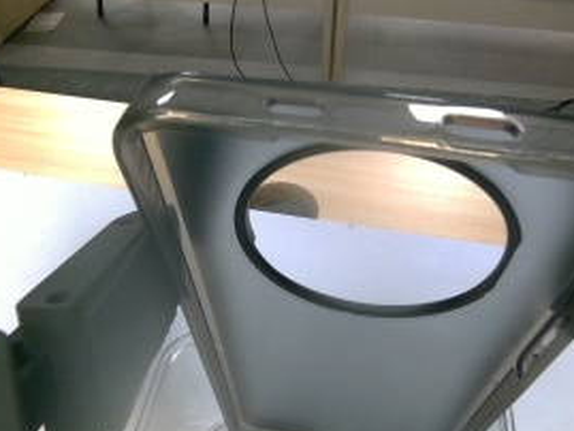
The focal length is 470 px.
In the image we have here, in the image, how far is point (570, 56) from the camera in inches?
62.21

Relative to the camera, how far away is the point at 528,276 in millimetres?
68

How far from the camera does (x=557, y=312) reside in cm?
7.3

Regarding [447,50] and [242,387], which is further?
[447,50]

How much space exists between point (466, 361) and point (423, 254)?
15.4 cm

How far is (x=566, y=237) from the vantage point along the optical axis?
0.06m

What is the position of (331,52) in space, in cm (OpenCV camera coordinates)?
(14.1, -50.6, 141.3)

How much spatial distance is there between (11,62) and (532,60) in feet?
5.95

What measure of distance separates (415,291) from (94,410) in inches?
7.20

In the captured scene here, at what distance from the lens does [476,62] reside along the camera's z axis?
1568mm

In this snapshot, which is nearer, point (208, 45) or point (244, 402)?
point (244, 402)

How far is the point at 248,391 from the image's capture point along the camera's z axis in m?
0.15

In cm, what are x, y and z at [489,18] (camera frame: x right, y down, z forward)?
(56.2, -54.7, 122.2)

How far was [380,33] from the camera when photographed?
168.9 cm

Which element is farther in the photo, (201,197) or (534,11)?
(534,11)

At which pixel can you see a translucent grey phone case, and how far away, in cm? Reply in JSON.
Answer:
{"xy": [372, 361], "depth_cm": 10.8}

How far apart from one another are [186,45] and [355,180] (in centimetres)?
153.1

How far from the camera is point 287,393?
0.14 m
